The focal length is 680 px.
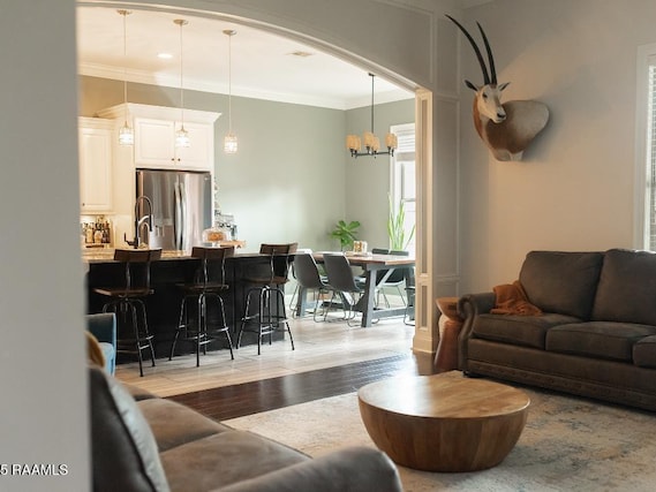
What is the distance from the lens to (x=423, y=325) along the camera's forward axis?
21.2 feet

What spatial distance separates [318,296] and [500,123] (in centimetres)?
408

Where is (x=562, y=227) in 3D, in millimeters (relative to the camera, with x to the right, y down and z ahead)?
(1967, -155, 5738)

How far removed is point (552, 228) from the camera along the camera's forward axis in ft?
19.1

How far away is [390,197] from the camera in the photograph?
10018 mm

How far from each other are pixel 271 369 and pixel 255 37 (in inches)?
136

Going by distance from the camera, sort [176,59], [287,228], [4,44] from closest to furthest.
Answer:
[4,44] → [176,59] → [287,228]

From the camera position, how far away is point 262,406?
4.58m

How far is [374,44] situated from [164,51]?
2.86 metres

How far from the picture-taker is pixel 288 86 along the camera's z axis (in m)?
9.77

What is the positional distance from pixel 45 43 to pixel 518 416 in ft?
9.31

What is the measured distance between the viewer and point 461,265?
6563 millimetres

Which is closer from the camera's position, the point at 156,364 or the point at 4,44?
the point at 4,44

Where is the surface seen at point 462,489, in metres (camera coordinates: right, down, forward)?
(0.60, 1.09, 3.06)

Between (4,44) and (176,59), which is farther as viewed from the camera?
(176,59)

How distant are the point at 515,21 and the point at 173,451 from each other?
511 centimetres

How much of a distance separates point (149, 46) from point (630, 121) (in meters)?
4.91

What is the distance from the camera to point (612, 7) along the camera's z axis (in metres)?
5.37

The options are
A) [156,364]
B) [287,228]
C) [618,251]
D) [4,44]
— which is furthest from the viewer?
[287,228]

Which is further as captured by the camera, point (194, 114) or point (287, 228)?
point (287, 228)

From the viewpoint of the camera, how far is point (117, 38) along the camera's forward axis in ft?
23.1

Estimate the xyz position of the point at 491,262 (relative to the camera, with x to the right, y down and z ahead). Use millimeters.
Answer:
(1514, 149, 6319)

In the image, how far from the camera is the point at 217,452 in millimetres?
2223
